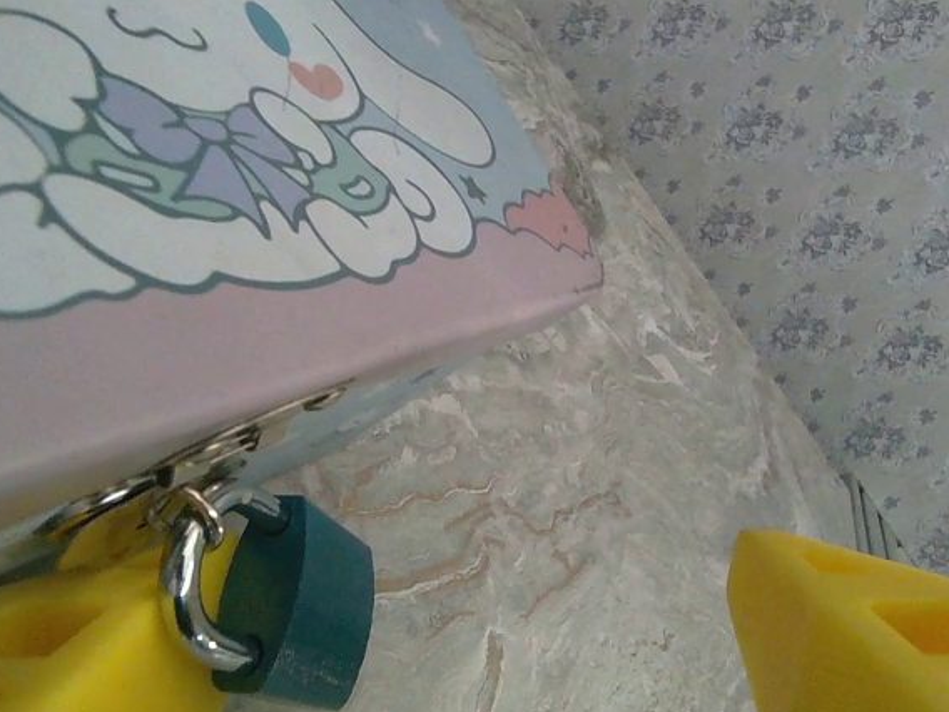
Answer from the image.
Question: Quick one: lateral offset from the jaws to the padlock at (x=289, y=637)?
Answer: left: 23mm

